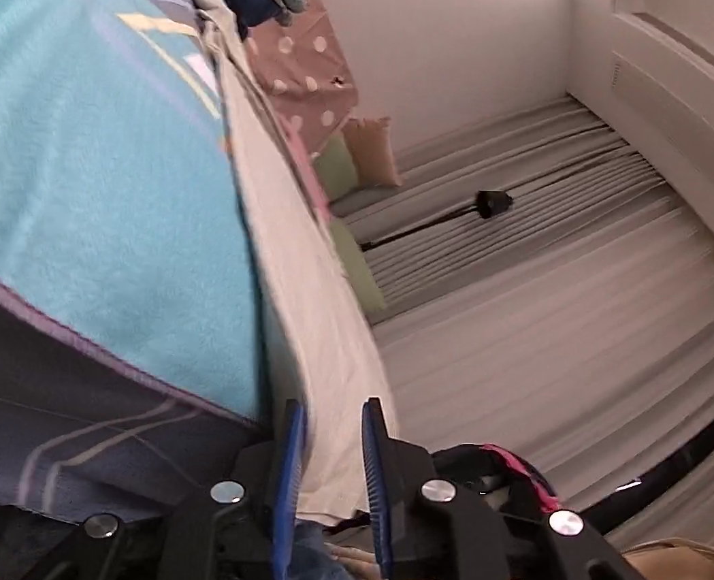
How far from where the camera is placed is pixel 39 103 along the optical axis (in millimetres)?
63

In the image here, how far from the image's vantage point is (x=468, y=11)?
5.400 ft

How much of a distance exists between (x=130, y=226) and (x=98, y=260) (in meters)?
0.01

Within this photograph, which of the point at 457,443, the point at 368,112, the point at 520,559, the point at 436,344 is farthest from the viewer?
the point at 368,112

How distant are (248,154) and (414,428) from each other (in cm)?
147.1

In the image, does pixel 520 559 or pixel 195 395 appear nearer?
pixel 520 559

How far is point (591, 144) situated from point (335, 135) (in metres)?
1.44

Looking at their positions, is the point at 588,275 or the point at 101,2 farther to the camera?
the point at 588,275

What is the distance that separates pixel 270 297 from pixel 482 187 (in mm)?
2023

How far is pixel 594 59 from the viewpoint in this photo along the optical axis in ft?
6.04

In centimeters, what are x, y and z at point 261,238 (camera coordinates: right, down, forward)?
(-3.5, -1.9, 15.1)

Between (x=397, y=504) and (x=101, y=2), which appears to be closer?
(x=397, y=504)

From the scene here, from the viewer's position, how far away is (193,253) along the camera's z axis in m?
0.11

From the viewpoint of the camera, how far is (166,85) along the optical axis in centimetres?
12.7

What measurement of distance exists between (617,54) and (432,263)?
156.8 cm

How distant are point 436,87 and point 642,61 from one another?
1.11 metres

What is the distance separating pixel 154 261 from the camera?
94mm

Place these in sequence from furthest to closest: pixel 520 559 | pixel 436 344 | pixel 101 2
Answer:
pixel 436 344 → pixel 101 2 → pixel 520 559

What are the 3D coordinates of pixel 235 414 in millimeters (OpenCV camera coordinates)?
(-38, 39, 123)

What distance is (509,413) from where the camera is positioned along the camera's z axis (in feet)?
4.80

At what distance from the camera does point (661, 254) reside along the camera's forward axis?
1621 millimetres

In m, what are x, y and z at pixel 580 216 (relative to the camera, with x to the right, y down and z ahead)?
(1.075, -0.358, 1.787)

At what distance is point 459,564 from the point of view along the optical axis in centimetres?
6.0
